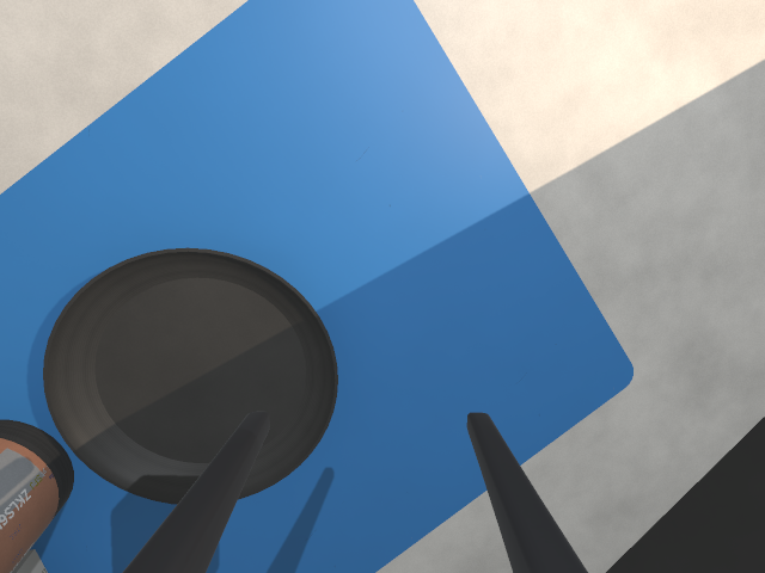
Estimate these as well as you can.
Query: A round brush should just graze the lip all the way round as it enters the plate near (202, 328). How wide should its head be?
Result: 13.7 cm
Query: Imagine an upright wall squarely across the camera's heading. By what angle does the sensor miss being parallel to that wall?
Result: 74°
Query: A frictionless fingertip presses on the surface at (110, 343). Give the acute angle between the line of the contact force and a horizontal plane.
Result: 90°
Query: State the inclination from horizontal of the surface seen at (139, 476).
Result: 40°
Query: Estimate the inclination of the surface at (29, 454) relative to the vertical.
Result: 1°
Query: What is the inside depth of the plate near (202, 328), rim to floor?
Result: 1.2 cm
